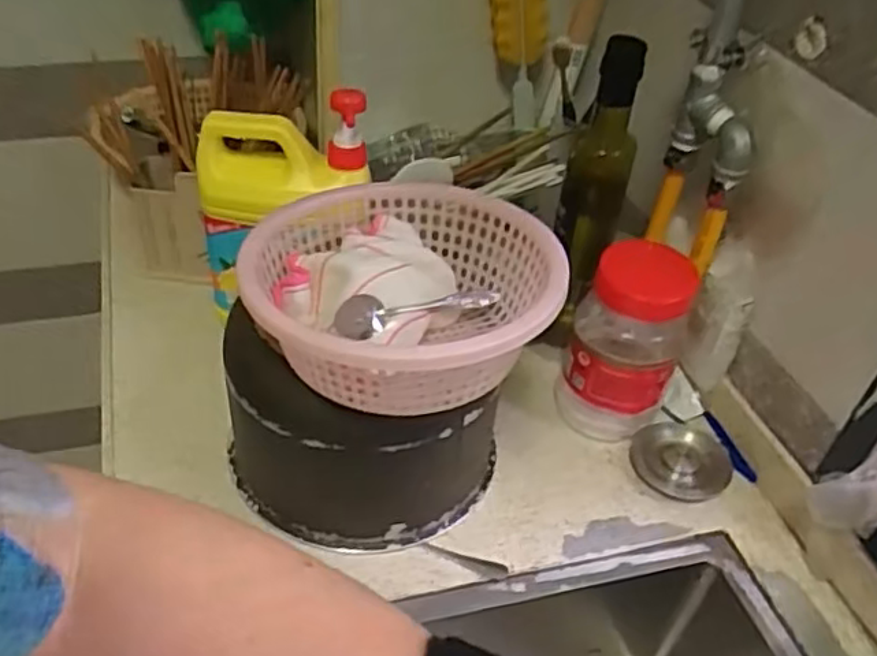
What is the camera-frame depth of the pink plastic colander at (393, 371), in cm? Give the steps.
Opposite edges: (237, 290), (568, 290)
Physical size across the view ≈ 21.8 cm
Apparent size = 568 - 237 = 331 px
Focal length ≈ 800 px
Depth = focal length × physical size / apparent size = 800 × 21.8 / 331 = 52.7 cm
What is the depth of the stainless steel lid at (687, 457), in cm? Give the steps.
Opposite edges: (629, 461), (731, 462)
Physical size across the view ≈ 8.9 cm
Apparent size = √((731 - 629)² + (462 - 461)²) = 102 px
Depth = focal length × physical size / apparent size = 800 × 8.9 / 102 = 69.8 cm
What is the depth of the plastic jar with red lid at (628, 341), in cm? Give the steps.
Opposite edges: (656, 242), (596, 440)
Physical size across the view ≈ 17.7 cm
Apparent size = √((656 - 596)² + (440 - 242)²) = 207 px
Depth = focal length × physical size / apparent size = 800 × 17.7 / 207 = 68.4 cm
